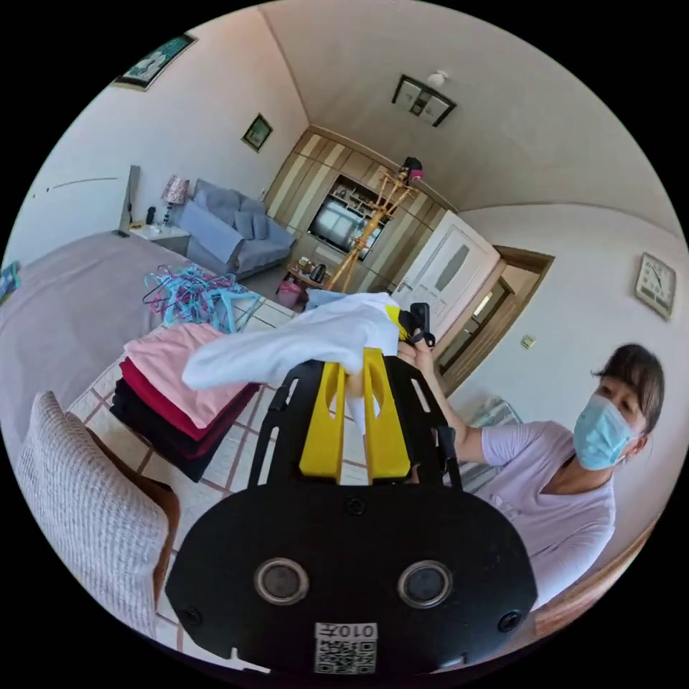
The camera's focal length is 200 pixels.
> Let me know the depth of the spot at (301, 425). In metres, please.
Maybe 0.075 m.
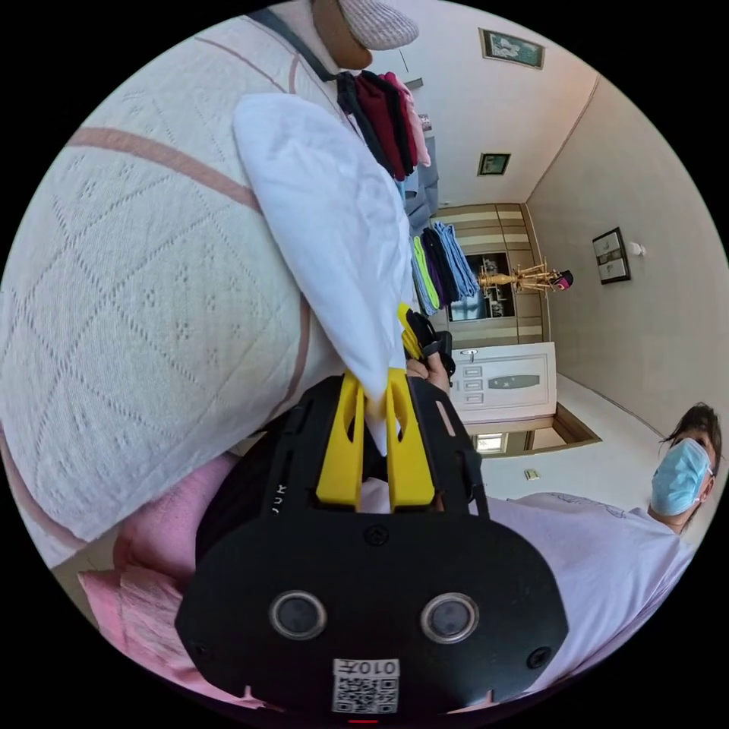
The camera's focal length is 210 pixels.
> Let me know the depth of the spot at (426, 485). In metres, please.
Maybe 0.064 m.
